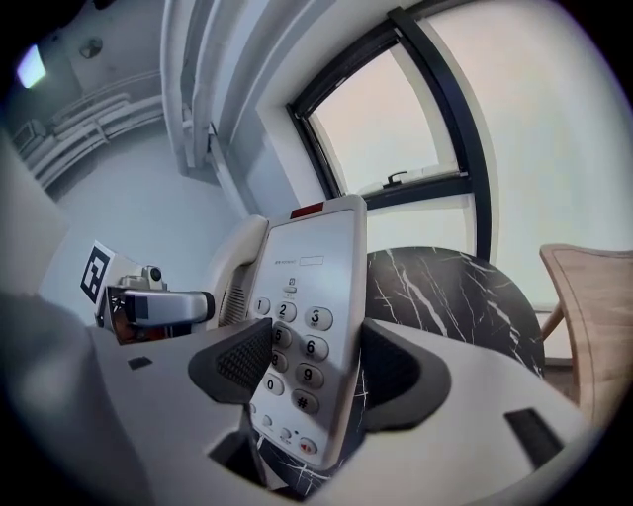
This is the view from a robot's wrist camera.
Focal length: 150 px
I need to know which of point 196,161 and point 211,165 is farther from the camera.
point 211,165
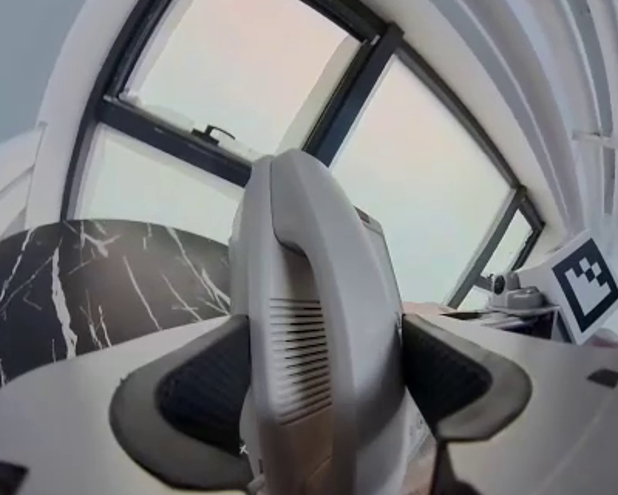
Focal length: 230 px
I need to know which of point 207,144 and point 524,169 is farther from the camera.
point 524,169
